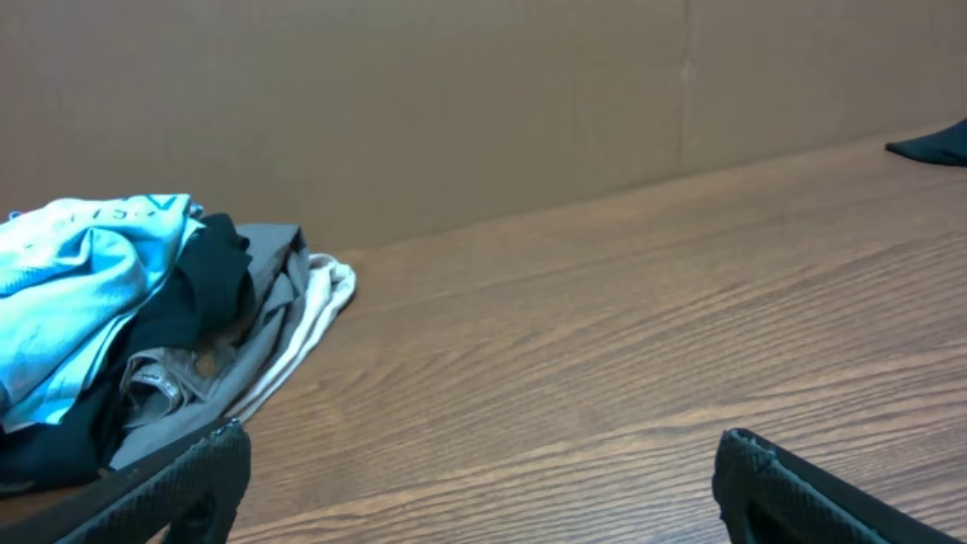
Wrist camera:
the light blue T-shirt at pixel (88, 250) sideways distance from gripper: 25.0 cm left.
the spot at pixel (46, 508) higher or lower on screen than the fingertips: Lower.
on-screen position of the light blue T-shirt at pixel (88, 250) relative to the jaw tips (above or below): Above.
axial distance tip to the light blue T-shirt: 21.0 cm.
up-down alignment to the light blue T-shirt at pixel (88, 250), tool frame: 4.9 cm down.
